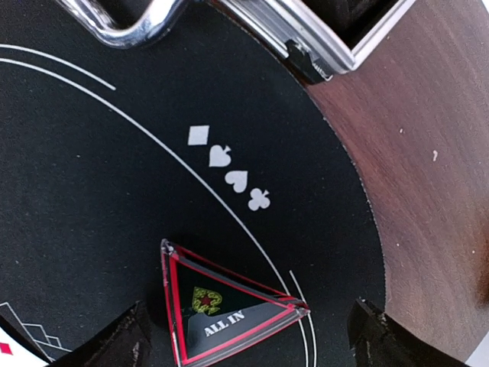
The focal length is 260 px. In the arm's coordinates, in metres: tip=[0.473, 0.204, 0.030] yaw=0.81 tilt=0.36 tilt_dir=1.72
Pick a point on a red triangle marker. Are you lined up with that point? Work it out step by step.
Red triangle marker: at (223, 313)
Spot straight below the gripper: (249, 312)
Error right in the picture: about -0.011 m
Error up in the picture: about 0.001 m
Picture right, in the arm's axes = (cos(yaw), sin(yaw)) = (cos(0.81), sin(0.81)) = (0.689, 0.724)
Picture up, in the arm's axes = (-sin(yaw), cos(yaw)) = (-0.724, 0.689)
Move = error right * picture right + error up * picture up = -0.011 * (0.689, 0.724) + 0.001 * (-0.724, 0.689) = (-0.008, -0.007) m
Goal = tip + move = (0.473, 0.204) + (-0.008, -0.007) = (0.465, 0.197) m
Length of the move = sqrt((-0.008)^2 + (-0.007)^2) = 0.011 m
Lined up (within 0.02 m)? 0.011 < 0.02, so yes
